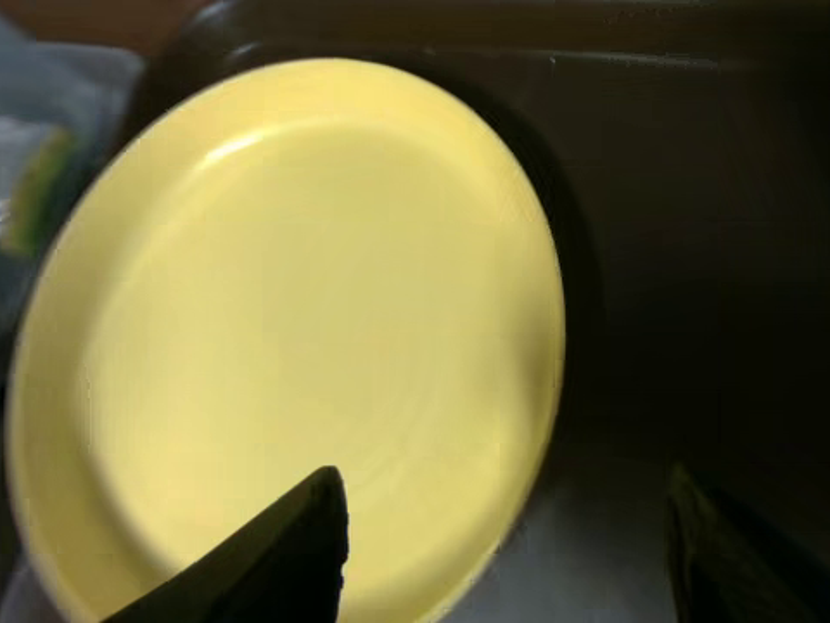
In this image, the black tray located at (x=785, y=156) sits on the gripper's right.
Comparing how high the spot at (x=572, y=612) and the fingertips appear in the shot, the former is lower.
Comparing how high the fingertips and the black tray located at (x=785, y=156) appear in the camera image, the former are lower.
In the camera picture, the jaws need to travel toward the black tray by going up.
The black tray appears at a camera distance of 6.2 inches.
